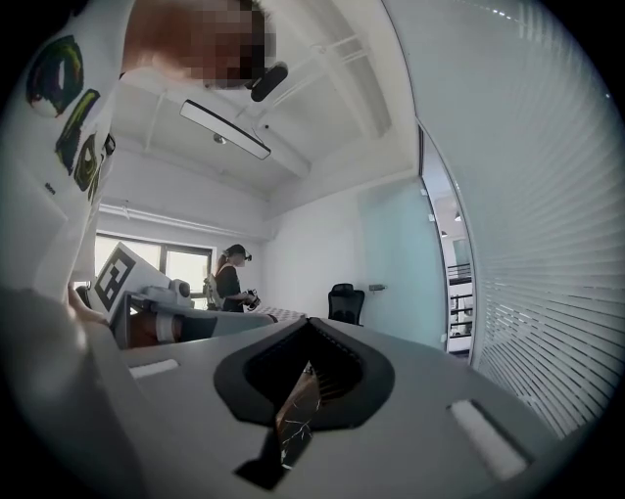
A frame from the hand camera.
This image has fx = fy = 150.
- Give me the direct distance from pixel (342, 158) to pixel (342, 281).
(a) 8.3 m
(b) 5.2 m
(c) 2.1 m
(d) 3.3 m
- (c)
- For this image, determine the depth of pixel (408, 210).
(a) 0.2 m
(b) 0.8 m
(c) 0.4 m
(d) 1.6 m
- (d)
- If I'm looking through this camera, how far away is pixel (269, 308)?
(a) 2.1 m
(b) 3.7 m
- (a)
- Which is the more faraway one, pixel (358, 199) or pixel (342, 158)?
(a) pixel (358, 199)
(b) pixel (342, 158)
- (b)
